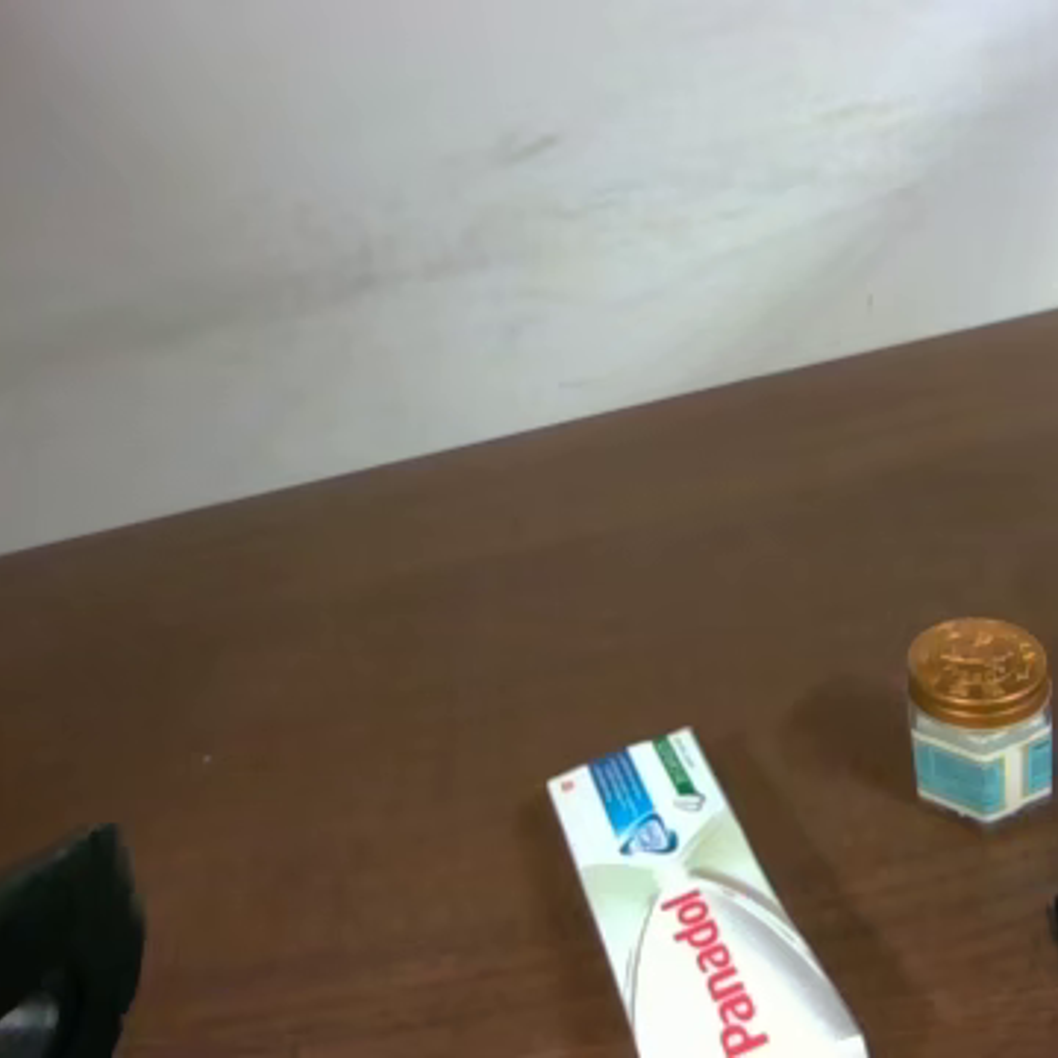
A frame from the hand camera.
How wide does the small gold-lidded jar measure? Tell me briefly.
Around 39 millimetres, I'd say.
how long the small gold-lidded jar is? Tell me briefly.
around 61 millimetres
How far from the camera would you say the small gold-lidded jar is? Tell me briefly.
278 millimetres, roughly.
